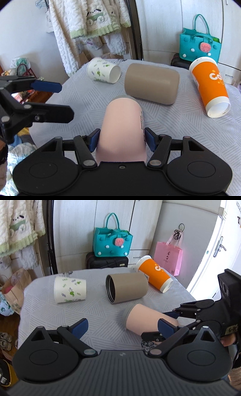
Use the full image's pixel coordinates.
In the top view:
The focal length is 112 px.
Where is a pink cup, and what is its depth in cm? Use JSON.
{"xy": [122, 128], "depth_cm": 11.8}
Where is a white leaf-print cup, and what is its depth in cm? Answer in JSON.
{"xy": [104, 71], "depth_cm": 28.1}
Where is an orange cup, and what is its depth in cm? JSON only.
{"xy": [211, 86], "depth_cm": 17.1}
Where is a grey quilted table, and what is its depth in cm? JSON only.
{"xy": [173, 128], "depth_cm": 19.0}
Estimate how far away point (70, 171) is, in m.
0.046
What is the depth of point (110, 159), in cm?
9.8
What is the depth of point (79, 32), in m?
0.509
